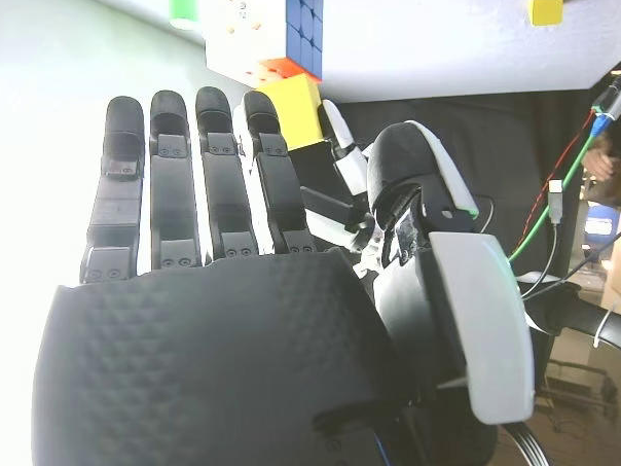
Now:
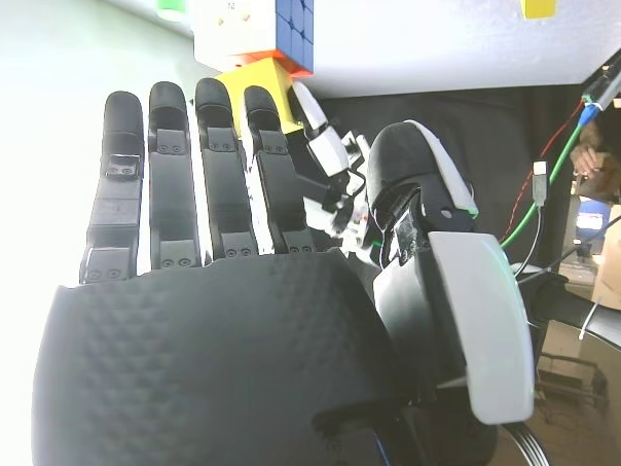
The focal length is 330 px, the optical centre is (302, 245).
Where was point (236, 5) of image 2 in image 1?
[248, 14]
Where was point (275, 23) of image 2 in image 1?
[285, 31]
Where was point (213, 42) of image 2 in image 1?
[224, 50]
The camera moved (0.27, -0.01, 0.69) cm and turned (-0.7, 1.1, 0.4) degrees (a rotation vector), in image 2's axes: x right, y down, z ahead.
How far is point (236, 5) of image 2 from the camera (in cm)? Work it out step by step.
Same point in image 1: (248, 14)
Lens distortion: too large to triangulate
Depth by eye ≈ 40.7 cm
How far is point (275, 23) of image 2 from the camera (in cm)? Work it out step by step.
Same point in image 1: (285, 31)
Lens distortion: too large to triangulate
Depth by eye ≈ 38.4 cm
